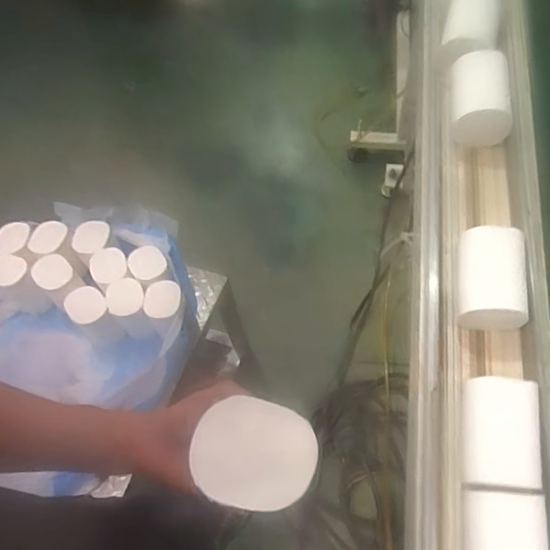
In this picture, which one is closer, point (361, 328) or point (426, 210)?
point (426, 210)

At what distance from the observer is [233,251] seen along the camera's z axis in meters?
2.367

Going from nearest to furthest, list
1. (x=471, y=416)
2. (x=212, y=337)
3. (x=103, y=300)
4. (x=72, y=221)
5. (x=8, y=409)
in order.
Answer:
(x=8, y=409), (x=471, y=416), (x=103, y=300), (x=72, y=221), (x=212, y=337)

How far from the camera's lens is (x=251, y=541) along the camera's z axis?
139.9cm

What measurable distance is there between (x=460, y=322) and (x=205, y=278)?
812mm

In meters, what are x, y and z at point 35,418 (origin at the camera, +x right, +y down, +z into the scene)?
(-0.234, 0.145, 0.496)

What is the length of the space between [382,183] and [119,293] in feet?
4.253

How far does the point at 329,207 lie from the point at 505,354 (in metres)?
1.594

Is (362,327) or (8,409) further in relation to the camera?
(362,327)

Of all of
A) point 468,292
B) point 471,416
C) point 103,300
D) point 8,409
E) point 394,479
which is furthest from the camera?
point 394,479

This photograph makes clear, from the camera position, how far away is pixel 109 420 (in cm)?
49.9

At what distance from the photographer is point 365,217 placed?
6.934 ft

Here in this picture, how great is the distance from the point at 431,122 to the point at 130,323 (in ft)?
2.875

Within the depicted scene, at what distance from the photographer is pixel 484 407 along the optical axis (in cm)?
55.9

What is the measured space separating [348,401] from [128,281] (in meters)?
0.855

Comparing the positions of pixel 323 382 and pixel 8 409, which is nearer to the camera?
pixel 8 409

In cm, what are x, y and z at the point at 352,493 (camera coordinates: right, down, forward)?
(25.1, 71.3, 145.5)

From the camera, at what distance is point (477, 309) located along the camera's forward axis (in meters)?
0.618

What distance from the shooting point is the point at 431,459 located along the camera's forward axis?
596 mm

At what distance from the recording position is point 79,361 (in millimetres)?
1252

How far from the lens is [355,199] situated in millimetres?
2135

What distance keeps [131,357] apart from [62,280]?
23.9cm

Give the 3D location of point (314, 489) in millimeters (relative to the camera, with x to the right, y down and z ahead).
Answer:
(127, 697, 1467)
